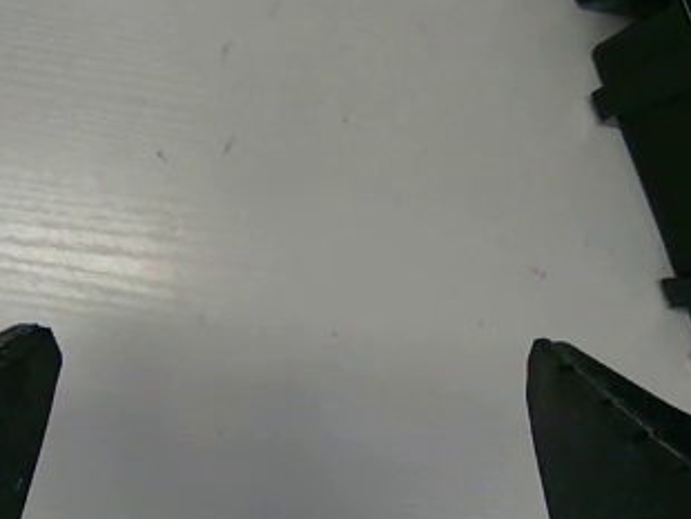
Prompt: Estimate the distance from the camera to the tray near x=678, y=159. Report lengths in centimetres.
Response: 35.9 centimeters

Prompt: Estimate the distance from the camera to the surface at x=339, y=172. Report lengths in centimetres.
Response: 36.5 centimeters

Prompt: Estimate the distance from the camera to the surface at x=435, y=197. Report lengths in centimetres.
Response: 37.4 centimeters

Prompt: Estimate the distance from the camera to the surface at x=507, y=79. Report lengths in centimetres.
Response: 38.5 centimeters

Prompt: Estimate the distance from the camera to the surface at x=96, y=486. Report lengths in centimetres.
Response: 33.4 centimeters

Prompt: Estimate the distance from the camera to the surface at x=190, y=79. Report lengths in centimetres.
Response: 35.2 centimeters

